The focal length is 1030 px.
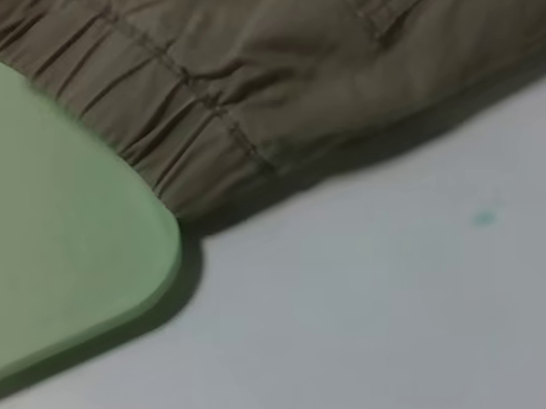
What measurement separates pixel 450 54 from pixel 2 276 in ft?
0.66

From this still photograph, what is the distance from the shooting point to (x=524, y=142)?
42.3cm

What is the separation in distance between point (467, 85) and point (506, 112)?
0.066 feet

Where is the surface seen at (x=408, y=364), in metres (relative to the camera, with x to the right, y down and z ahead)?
(0.050, 0.059, 0.374)

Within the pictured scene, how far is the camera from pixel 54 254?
41.4 centimetres

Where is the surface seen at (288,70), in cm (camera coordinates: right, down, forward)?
(0.6, -5.3, 41.1)

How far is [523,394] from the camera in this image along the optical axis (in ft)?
1.19

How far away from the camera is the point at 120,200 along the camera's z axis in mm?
426

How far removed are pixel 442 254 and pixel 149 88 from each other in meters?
0.13

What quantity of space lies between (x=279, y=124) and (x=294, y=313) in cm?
7.5

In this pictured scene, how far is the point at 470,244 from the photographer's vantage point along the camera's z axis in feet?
1.31

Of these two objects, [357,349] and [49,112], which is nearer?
[357,349]

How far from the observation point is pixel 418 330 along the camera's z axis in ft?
1.25

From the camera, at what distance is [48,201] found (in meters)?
0.43

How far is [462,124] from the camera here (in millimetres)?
432

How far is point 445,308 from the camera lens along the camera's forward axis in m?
0.39

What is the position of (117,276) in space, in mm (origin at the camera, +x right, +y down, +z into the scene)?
(-60, 28, 404)

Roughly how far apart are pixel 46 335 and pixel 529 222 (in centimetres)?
19.1

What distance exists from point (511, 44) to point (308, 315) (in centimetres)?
14.6
